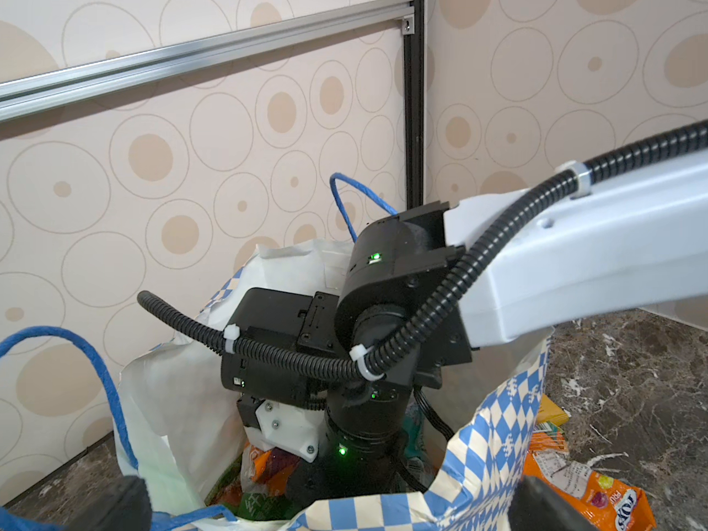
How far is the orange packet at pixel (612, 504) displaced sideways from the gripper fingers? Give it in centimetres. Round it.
Right by 27 centimetres.
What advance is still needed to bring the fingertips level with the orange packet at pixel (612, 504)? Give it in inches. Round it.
6 inches.
